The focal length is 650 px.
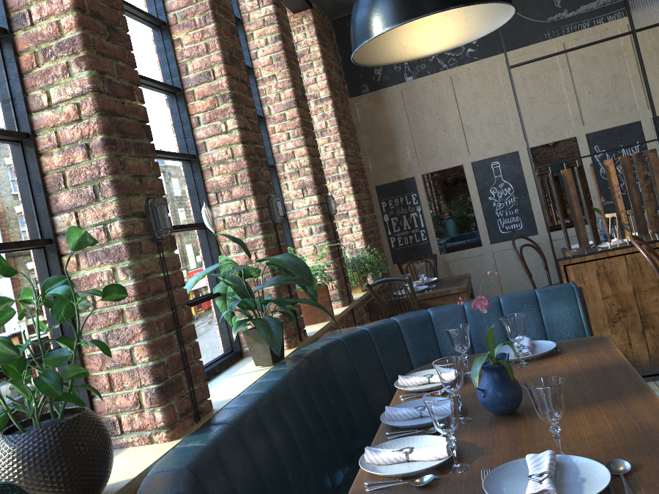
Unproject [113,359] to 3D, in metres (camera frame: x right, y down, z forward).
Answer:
(-0.66, 0.35, 1.95)

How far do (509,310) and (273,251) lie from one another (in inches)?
46.3

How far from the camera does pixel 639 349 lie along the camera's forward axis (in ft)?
13.6

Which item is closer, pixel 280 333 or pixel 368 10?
pixel 368 10

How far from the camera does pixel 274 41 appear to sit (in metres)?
4.25

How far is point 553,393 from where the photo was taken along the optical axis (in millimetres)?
1601

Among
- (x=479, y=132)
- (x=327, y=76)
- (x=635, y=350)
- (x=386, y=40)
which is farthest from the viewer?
(x=479, y=132)

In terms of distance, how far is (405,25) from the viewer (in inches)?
91.2

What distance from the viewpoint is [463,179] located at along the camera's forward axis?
601 cm

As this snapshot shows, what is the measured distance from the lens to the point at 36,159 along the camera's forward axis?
6.40 feet

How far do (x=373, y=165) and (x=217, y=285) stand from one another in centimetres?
346

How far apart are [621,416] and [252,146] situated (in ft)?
6.69

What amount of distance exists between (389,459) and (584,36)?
4966mm

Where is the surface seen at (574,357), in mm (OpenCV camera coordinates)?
(914, 412, 2529)

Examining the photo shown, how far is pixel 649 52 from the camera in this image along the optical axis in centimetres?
558

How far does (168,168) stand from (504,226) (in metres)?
3.83

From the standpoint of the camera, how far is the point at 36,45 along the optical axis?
1935 mm

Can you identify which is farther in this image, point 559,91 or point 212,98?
point 559,91

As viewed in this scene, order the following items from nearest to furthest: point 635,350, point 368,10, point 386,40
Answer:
point 368,10 < point 386,40 < point 635,350

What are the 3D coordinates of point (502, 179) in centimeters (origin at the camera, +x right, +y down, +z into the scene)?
(155, -61, 593)

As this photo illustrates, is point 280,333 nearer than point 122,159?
No

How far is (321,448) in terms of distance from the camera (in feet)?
8.21

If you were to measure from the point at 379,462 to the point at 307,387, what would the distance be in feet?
2.84
